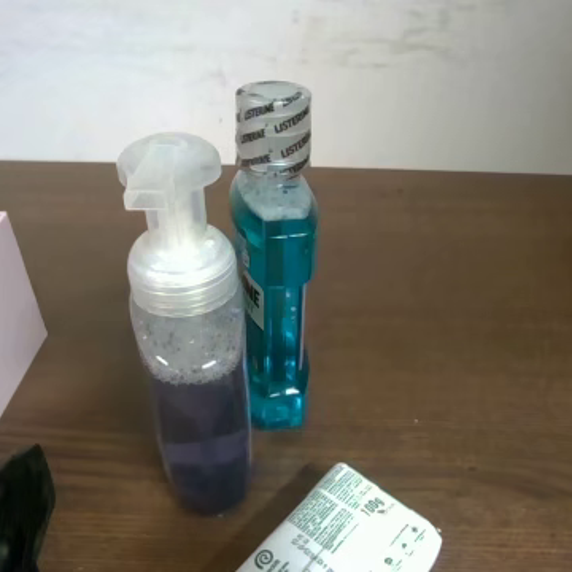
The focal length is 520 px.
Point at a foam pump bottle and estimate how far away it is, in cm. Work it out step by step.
Location: (183, 277)
Edge pixels: (133, 329), (243, 319)
Span in pixels = √((243 − 133)² + (329 − 319)²) = 110 px
Actual span ≈ 4.1 cm
Depth = focal length × actual span ÷ span in pixels = 520 × 4.1 ÷ 110 = 19.4 cm
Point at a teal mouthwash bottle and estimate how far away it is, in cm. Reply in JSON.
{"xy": [272, 193], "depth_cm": 21.4}
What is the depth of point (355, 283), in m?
0.408
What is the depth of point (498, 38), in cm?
52.5
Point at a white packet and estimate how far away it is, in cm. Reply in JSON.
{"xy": [350, 531], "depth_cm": 20.7}
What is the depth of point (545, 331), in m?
0.365
